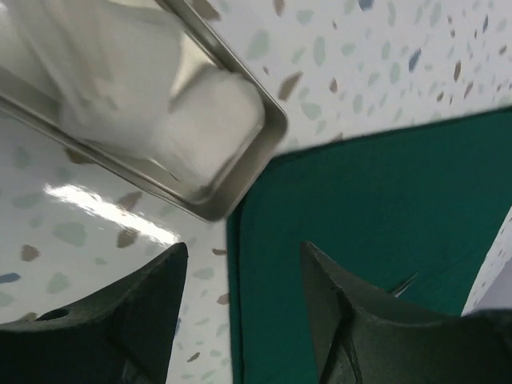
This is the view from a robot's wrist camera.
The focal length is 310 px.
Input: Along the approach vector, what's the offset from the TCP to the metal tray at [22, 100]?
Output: Around 52 mm to go.
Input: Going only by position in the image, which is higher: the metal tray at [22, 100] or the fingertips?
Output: In the image, the metal tray at [22, 100] appears higher than the fingertips.
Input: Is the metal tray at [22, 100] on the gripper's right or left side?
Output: Hmm, left.
